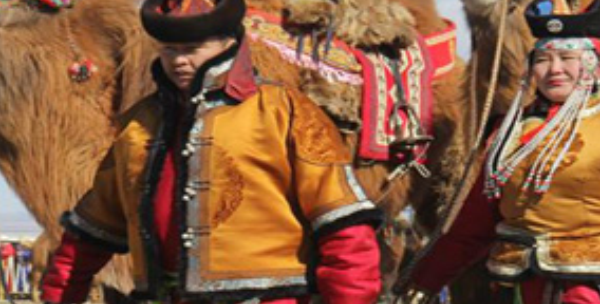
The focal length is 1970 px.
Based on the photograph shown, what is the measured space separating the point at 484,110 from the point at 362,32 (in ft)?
4.29

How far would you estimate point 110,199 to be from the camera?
6.84 metres

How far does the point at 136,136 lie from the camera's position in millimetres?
6671

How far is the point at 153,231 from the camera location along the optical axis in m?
6.54

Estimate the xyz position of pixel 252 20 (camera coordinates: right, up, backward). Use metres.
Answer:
(-0.19, 0.53, -8.01)

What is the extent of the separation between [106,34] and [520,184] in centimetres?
245

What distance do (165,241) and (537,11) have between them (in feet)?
4.81

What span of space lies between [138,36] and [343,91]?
0.88 meters

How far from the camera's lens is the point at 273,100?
21.3ft

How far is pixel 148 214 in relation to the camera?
6.55m

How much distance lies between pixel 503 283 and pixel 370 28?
2035 mm

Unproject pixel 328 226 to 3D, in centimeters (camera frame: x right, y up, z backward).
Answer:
(9, -24, -630)

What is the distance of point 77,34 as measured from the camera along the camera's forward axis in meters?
8.15

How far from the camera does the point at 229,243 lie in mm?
6366

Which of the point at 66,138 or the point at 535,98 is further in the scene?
the point at 66,138

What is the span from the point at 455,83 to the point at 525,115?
7.25 ft

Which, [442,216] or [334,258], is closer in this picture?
[334,258]

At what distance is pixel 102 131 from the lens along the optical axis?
8.06 meters

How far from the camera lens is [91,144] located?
8.02 metres

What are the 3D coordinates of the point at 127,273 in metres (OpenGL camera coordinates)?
(-0.68, -0.48, -7.79)
